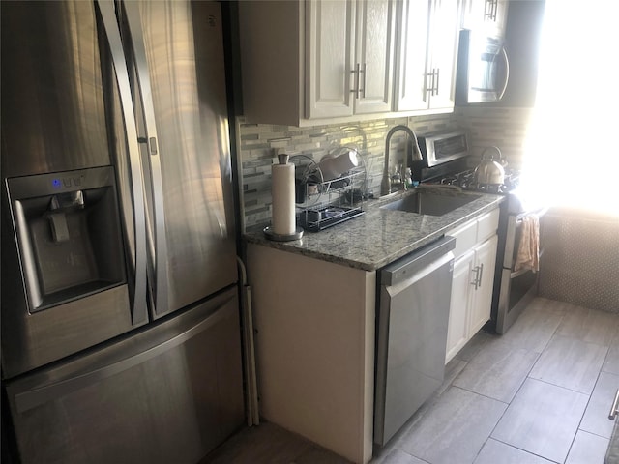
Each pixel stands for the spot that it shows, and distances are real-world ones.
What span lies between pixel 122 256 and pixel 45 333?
309 millimetres

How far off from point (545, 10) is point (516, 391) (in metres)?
2.44

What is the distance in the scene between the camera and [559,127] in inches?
138

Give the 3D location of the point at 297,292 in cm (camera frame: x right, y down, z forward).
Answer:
(-5, 25, 206)

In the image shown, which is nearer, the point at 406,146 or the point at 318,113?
the point at 318,113

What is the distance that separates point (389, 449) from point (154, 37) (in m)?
1.89

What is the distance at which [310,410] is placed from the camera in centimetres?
220

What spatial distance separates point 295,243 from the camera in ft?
6.68

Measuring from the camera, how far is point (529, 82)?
3422 mm

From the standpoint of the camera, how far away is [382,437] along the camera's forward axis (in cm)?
209

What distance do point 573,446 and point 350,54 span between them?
77.0 inches

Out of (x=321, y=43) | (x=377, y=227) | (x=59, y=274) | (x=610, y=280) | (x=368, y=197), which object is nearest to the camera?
(x=59, y=274)

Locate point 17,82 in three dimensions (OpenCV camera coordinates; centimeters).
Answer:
(-75, -38, 127)

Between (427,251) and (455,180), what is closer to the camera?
(427,251)

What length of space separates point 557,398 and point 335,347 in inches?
52.1

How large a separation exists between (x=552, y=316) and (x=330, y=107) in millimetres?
2417

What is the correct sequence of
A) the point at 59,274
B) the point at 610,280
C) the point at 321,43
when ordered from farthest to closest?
the point at 610,280 > the point at 321,43 > the point at 59,274

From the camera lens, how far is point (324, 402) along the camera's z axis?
2.13 meters

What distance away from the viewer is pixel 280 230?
207cm

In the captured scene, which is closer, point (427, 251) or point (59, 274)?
point (59, 274)

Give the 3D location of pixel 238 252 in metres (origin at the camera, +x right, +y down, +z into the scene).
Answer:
(-0.31, 0.09, 2.19)

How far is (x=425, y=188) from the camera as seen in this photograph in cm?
318

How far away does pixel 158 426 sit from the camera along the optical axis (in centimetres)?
183
